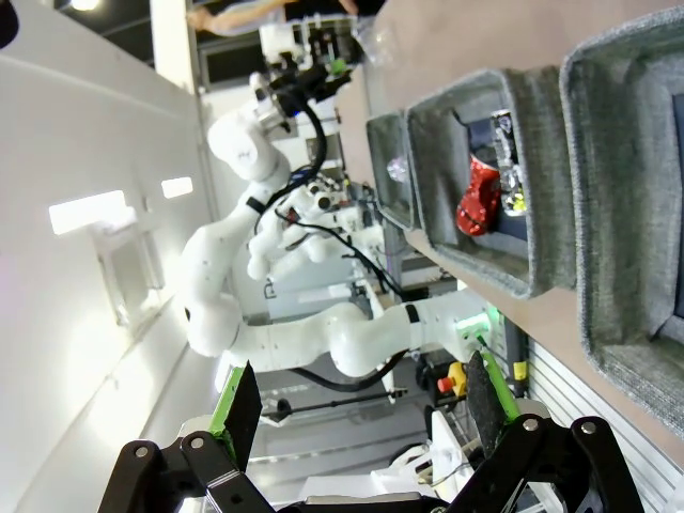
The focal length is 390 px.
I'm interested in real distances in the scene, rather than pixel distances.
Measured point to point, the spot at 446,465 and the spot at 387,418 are 2874mm apart.
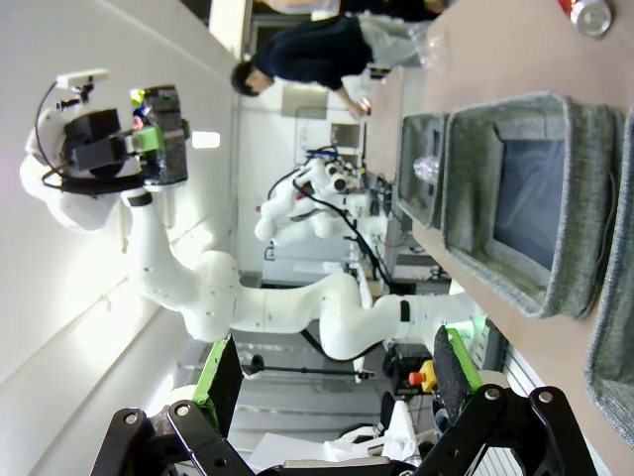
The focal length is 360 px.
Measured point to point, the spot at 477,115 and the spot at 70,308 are 2214mm apart.
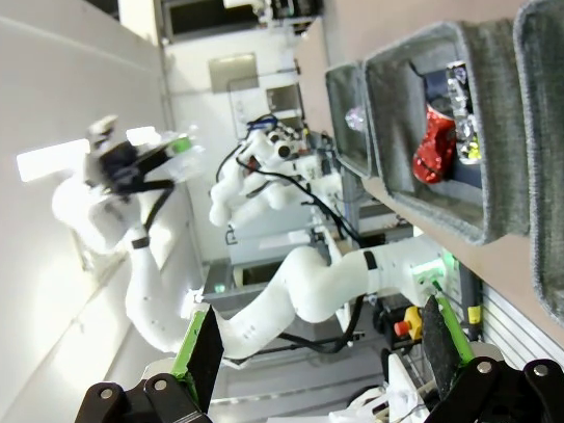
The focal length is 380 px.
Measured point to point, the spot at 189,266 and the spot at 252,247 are 1242mm apart.
